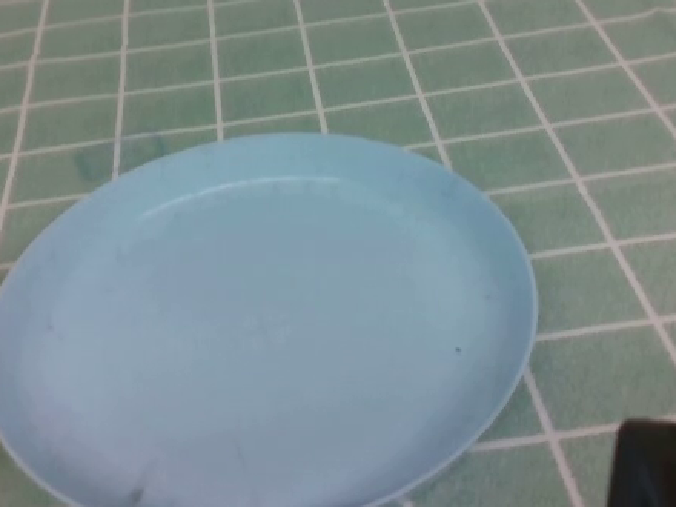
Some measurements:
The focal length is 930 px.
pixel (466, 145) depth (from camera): 16 in.
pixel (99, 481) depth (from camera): 11 in.
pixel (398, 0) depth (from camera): 19 in.
